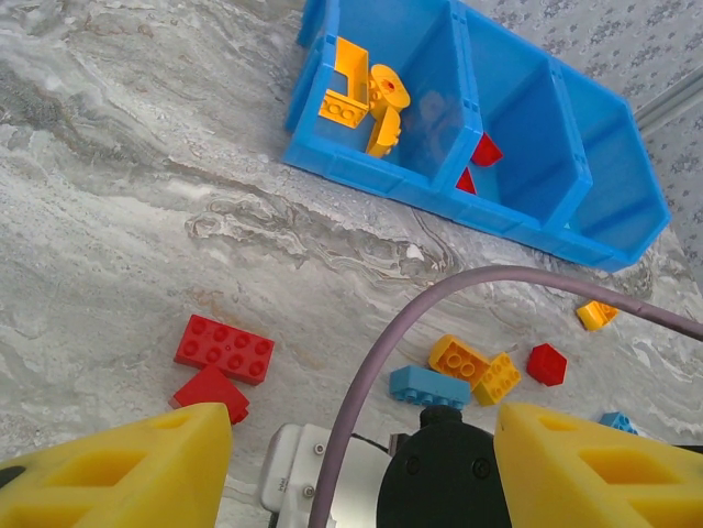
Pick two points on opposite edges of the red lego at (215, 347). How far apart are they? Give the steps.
Physical size ≈ 6.3 cm
Opposite edges: (183, 337), (268, 366)
Size in pixels = √((268 − 183)² + (366 − 337)²) = 90 px
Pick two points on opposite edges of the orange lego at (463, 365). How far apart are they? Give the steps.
Physical size ≈ 5.2 cm
Opposite edges: (434, 346), (480, 377)
Size in pixels = √((480 − 434)² + (377 − 346)²) = 55 px
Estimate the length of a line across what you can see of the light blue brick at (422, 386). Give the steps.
Physical size ≈ 7.1 cm
Opposite edges: (390, 378), (469, 399)
Size in pixels = √((469 − 390)² + (399 − 378)²) = 82 px
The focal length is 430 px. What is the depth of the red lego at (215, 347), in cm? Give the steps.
Distance = focal length × physical size ÷ size in pixels = 430 × 6.3 ÷ 90 = 30.1 cm
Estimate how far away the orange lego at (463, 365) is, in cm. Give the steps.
Distance = focal length × physical size ÷ size in pixels = 430 × 5.2 ÷ 55 = 40.7 cm
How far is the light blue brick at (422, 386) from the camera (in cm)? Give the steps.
Distance = focal length × physical size ÷ size in pixels = 430 × 7.1 ÷ 82 = 37.2 cm
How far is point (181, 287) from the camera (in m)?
0.329
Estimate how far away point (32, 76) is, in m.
0.341
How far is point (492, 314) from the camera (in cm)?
47.0
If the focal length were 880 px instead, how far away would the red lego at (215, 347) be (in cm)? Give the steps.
Distance = focal length × physical size ÷ size in pixels = 880 × 6.3 ÷ 90 = 61.6 cm
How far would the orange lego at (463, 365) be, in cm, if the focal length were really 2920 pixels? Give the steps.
Distance = focal length × physical size ÷ size in pixels = 2920 × 5.2 ÷ 55 = 276.1 cm
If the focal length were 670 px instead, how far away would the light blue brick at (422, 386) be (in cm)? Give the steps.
Distance = focal length × physical size ÷ size in pixels = 670 × 7.1 ÷ 82 = 58.0 cm
